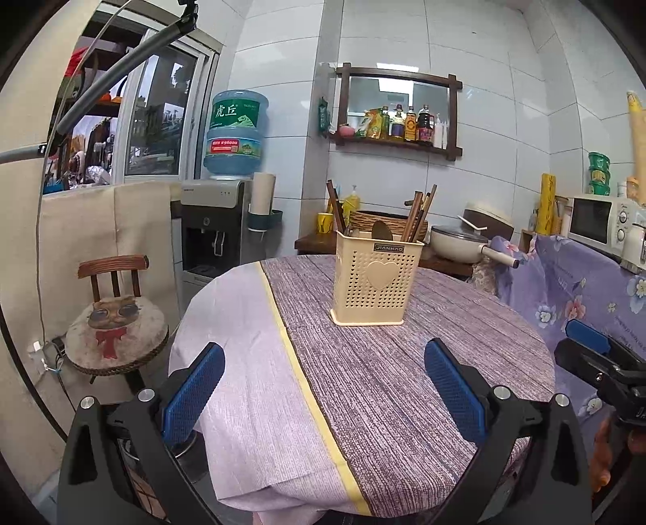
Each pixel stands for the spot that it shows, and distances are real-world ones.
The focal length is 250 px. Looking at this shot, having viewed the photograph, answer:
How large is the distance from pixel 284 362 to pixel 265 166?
101.5 cm

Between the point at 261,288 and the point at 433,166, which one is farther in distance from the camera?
the point at 433,166

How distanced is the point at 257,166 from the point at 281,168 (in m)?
0.117

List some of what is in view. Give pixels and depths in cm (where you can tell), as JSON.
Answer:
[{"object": "cat cushion", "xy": [116, 323], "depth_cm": 46.0}, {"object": "yellow band", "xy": [307, 391]}, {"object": "pot", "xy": [460, 242], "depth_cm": 90.1}, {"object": "bottle shelf", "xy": [404, 124], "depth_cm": 114.4}, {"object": "microwave", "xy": [601, 221]}, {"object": "water dispenser", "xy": [218, 226]}]

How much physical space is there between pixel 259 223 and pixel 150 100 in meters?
0.777

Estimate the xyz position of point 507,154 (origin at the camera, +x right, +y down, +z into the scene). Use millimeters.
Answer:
(1121, -715, 1077)

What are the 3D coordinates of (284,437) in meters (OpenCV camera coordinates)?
(-0.037, 0.159, 0.197)

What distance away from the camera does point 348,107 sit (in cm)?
126.3

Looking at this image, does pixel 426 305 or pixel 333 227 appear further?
pixel 333 227

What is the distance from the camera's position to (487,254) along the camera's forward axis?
84.6cm

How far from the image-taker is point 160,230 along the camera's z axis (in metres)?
0.871

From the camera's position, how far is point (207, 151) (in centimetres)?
88.3

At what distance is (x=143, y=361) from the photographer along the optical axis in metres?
0.407

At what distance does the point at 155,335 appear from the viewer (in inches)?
18.62

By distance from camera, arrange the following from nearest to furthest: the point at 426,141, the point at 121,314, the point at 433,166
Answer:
the point at 121,314
the point at 426,141
the point at 433,166

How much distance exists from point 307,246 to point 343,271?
0.704 metres

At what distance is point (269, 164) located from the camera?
107.6 centimetres

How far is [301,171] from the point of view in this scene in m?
1.052
